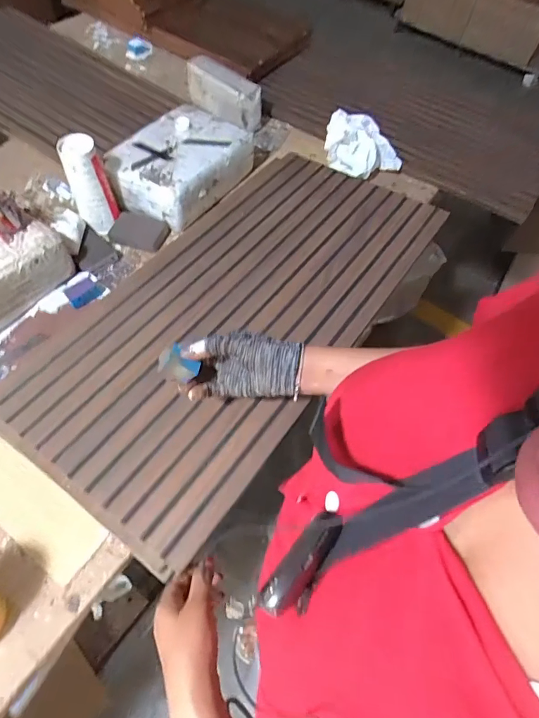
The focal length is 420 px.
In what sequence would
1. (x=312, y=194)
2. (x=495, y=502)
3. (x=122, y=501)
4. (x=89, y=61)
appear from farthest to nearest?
(x=89, y=61), (x=312, y=194), (x=122, y=501), (x=495, y=502)

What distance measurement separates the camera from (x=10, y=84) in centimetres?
110.2

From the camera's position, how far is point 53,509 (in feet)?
1.85

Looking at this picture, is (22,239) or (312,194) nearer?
(22,239)

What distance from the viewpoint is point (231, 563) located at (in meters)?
1.36

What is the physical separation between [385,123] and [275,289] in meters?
0.63

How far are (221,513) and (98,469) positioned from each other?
169 mm

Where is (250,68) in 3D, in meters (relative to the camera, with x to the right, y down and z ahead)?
(-0.053, -0.834, 1.219)

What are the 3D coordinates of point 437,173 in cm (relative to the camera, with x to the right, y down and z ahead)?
(42.1, -46.5, 106.5)

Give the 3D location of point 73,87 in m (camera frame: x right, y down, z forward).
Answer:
(-0.526, -0.730, 1.140)

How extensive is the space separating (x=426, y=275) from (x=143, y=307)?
120.1 cm

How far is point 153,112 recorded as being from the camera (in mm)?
1161

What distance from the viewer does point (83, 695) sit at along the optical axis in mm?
1100

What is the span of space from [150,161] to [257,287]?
37.6 cm

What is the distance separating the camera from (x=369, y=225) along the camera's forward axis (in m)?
0.80

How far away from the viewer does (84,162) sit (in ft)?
2.51

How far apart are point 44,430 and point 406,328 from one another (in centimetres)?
148.1

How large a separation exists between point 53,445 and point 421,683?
0.52 meters

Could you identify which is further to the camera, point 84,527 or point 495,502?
point 84,527

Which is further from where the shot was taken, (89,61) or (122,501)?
(89,61)

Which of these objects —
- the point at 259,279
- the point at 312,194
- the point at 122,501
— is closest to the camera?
the point at 122,501

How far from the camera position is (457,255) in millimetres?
1857

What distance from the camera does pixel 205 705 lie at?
0.34m
